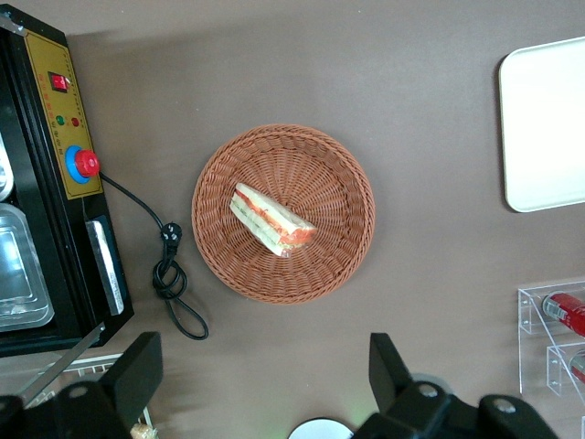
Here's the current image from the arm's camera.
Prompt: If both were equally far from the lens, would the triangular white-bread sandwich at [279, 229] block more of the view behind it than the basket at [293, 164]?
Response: No.

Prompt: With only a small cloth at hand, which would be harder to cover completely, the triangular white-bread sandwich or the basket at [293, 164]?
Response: The basket.

